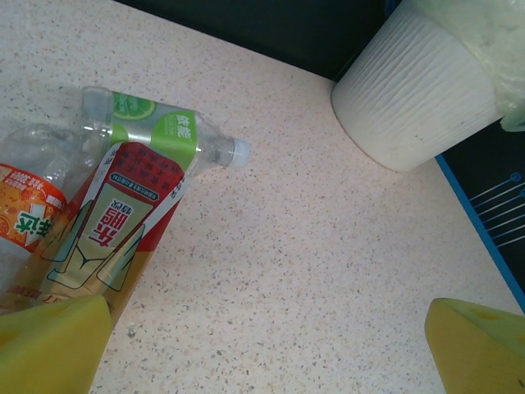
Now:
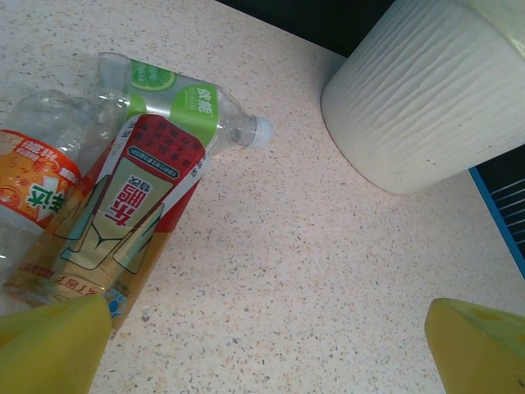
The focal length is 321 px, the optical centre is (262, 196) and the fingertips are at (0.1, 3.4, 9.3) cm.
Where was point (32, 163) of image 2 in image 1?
[20, 192]
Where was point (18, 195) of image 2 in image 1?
[7, 223]
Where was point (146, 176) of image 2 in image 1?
[127, 200]
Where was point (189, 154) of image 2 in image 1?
[169, 177]
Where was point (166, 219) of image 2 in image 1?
[148, 239]
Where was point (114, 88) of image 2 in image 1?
[97, 119]
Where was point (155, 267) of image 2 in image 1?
[139, 285]
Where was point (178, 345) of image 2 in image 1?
[163, 359]
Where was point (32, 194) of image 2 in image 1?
[20, 221]
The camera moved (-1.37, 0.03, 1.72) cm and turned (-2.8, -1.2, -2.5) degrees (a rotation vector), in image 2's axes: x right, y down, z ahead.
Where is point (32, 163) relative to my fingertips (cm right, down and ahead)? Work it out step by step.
Same point in image 1: (20, 192)
Lens distortion: small
Without the rotation = (20, 192) rotated by (2.8, 1.2, 2.5) degrees = (31, 166)
Disparity in y = 166 − 163 = 3 px, too small to triangulate
Depth by eye ≈ 17.8 cm
Right of the camera ≈ -13.0 cm
Down from the camera ≈ -1.8 cm
Offset = (right, down, depth) − fingertips = (-13.0, -1.8, 17.8) − (0.1, 3.4, 9.3) = (-13.1, -5.2, 8.5) cm
Between the fingers? no
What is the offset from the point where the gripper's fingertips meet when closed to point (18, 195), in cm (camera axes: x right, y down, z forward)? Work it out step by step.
Same point in image 1: (7, 223)
Lens distortion: small
Without the rotation = (7, 223) rotated by (2.8, 1.2, 2.5) degrees = (18, 196)
Disparity in y = 196 − 195 = 1 px, too small to triangulate
Depth by eye ≈ 17.1 cm
Right of the camera ≈ -13.2 cm
Down from the camera ≈ 0.0 cm
Offset = (right, down, depth) − fingertips = (-13.2, 0.0, 17.1) − (0.1, 3.4, 9.3) = (-13.3, -3.4, 7.8) cm
Between the fingers? no
